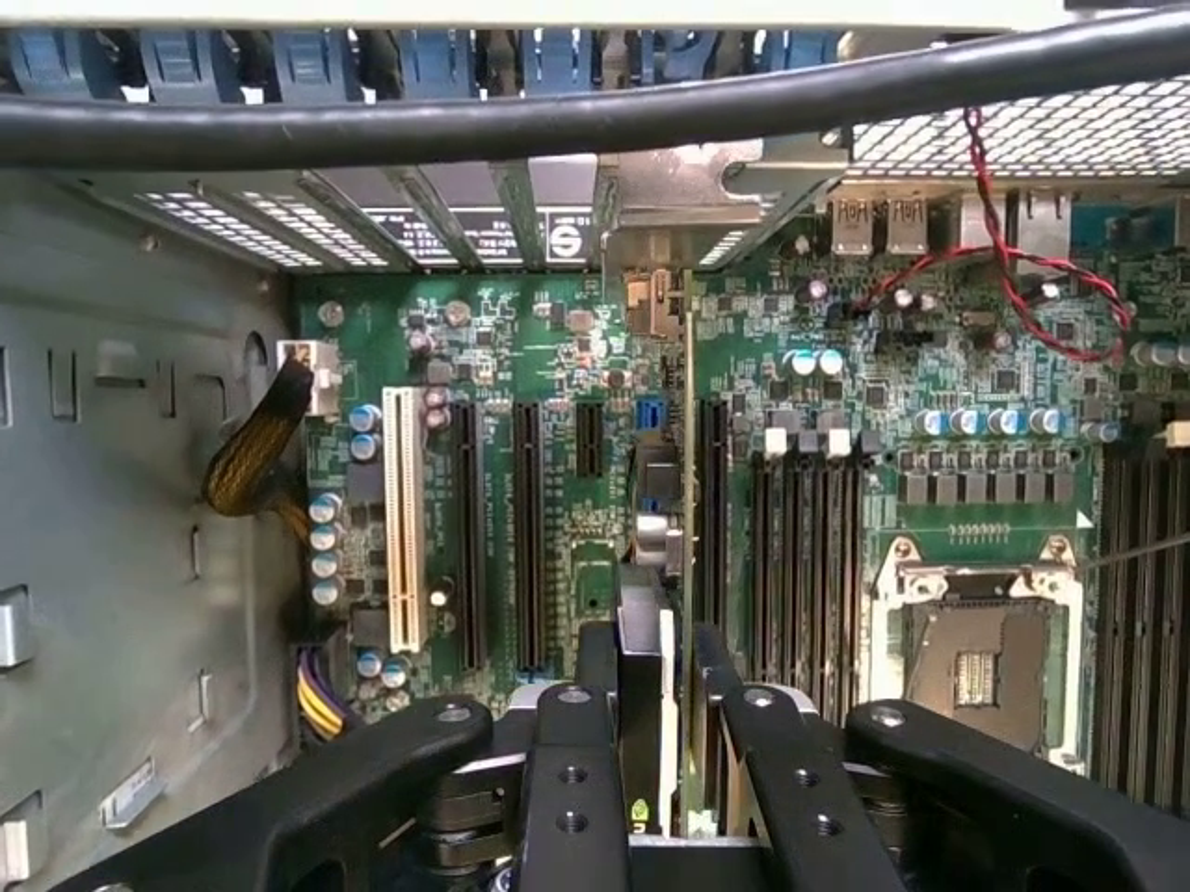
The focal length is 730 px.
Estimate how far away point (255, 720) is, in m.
0.22
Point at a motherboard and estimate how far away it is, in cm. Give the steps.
Location: (899, 463)
Opposite edges: (311, 489), (1103, 489)
Span in the image = 1103 - 311 = 792 px
Physical span ≈ 27.6 cm
Distance from the camera = focal length * physical span / span in the image = 730 * 27.6 / 792 = 25.4 cm
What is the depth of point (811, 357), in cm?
24.1
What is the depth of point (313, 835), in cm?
8.0
